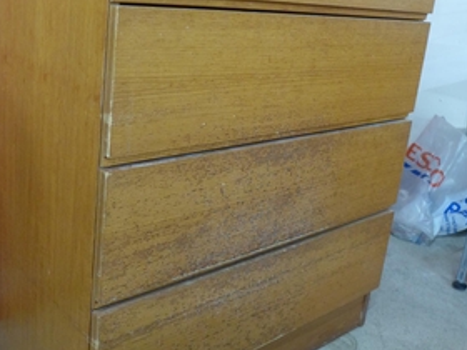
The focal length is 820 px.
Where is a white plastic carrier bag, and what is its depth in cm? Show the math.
Position in the image: (439, 184)
Edges: (419, 244), (456, 127)
Size in the image = √((456 − 419)² + (244 − 127)²) = 123 px
Actual size ≈ 35.2 cm
Distance = focal length × actual size / size in the image = 820 × 35.2 / 123 = 234.7 cm
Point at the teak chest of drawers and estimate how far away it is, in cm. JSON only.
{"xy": [182, 112], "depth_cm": 118.7}
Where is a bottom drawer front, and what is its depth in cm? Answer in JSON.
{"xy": [225, 314], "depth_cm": 137.2}
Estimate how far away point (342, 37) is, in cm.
140.1
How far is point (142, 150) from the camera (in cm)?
116.1
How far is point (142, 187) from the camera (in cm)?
117.8
